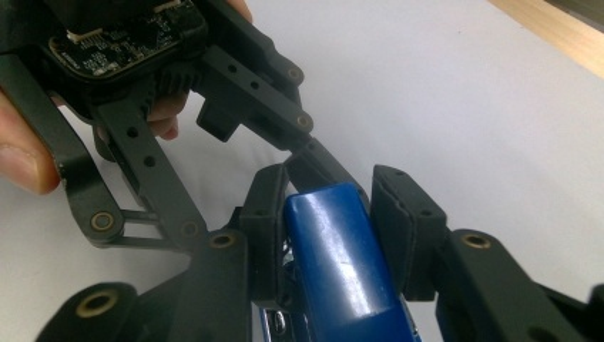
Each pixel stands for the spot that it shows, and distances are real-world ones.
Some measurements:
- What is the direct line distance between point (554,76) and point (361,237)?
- ~23.9 cm
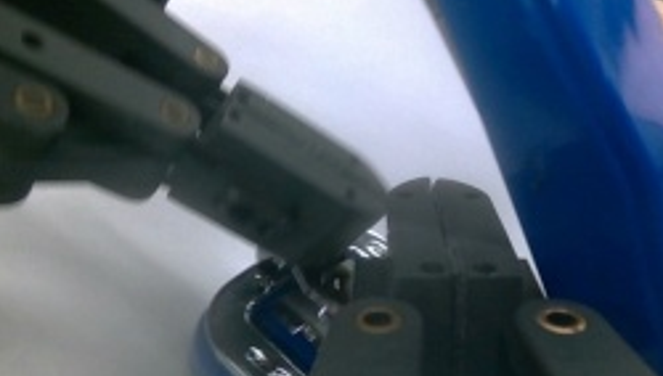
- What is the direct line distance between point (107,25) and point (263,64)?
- ~13.4 cm
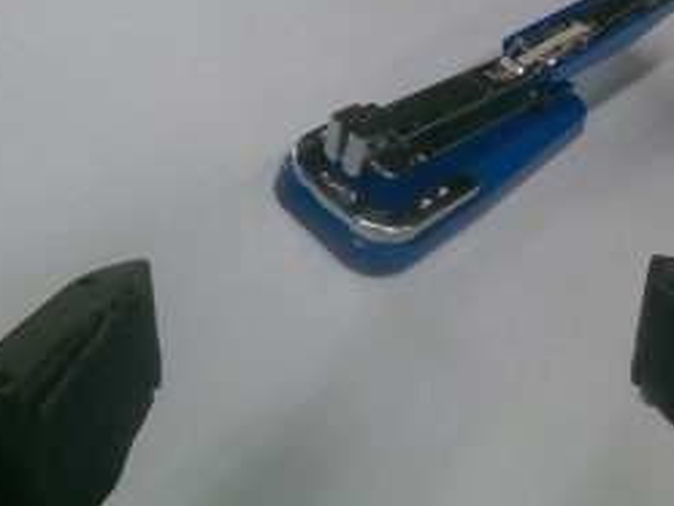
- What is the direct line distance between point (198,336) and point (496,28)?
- ~22.3 cm
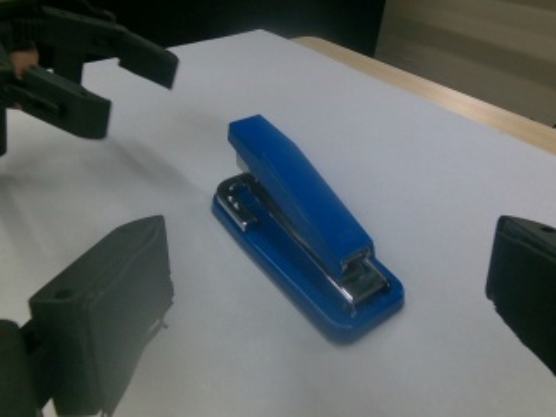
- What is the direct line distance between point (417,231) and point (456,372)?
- ~9.2 cm
